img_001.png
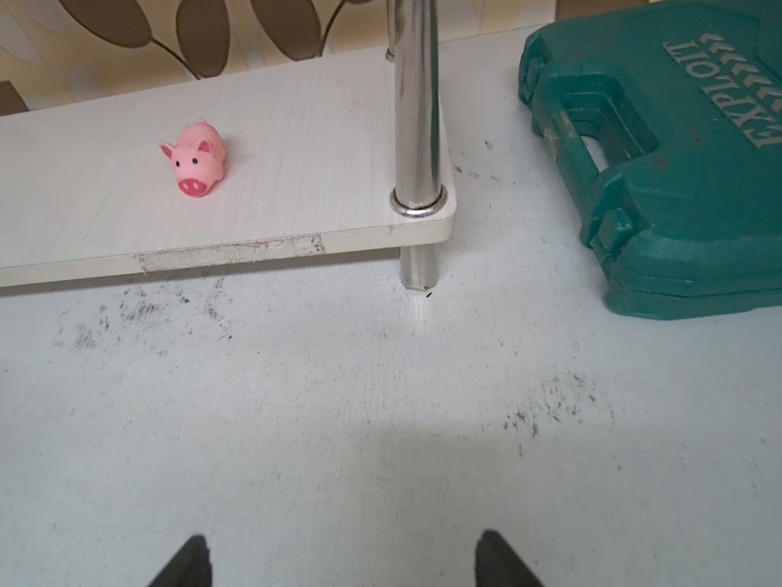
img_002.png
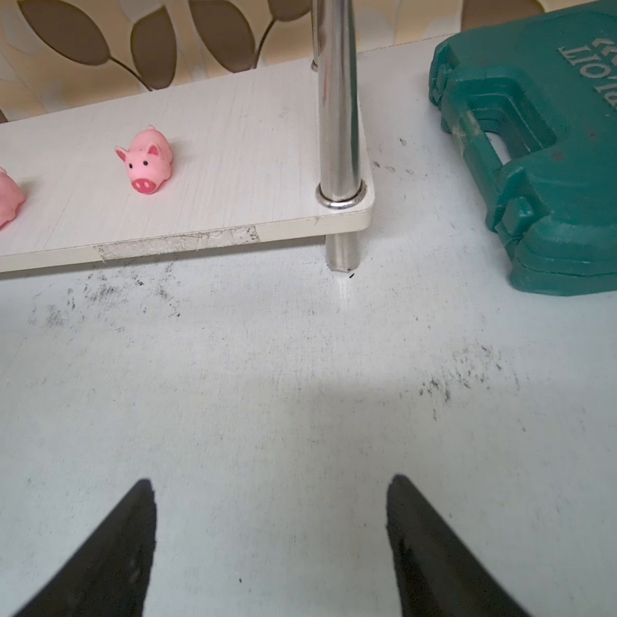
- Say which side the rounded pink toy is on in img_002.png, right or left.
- Left.
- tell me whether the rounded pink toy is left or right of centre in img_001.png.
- Left.
